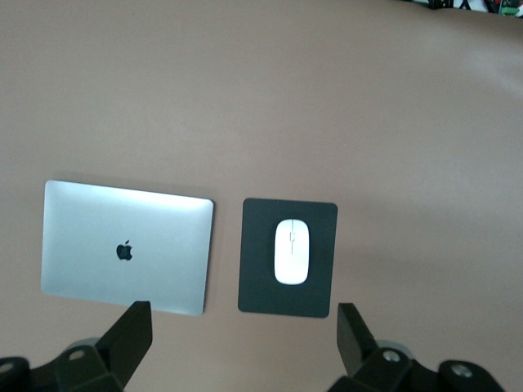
To guard the mouse against a sideways collision with the silver laptop, on which side of the mouse should a bumper go, right or left?

Left.

Suppose someone rolled the silver laptop directly at the mouse. Would it head toward the left or right of the photo?

Right.

Standing equally far from each, which of the silver laptop or the mouse would call for the longer focal length to fill the shot?

The mouse.

If the arm's fingers were set just wide enough for the mouse, would they be too wide for the silver laptop?

No.

